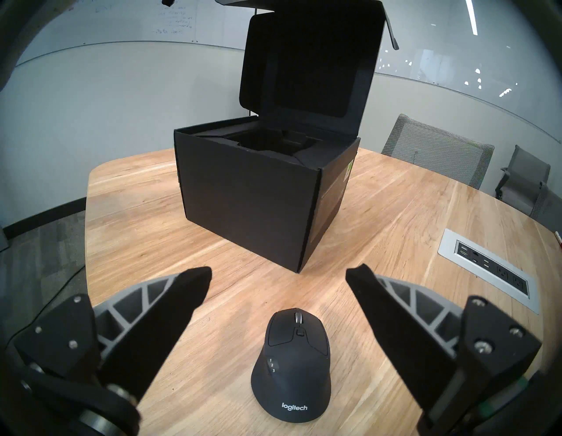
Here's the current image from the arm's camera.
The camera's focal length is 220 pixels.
Which is at less depth: the surface at (432, 215) or the black mouse seen at (292, 365)?
The black mouse seen at (292, 365).

closer one? the box seen at (249, 194) / the surface at (388, 47)
The box seen at (249, 194).

From the camera, how far is the surface at (408, 355) in cm?
6.2 centimeters.

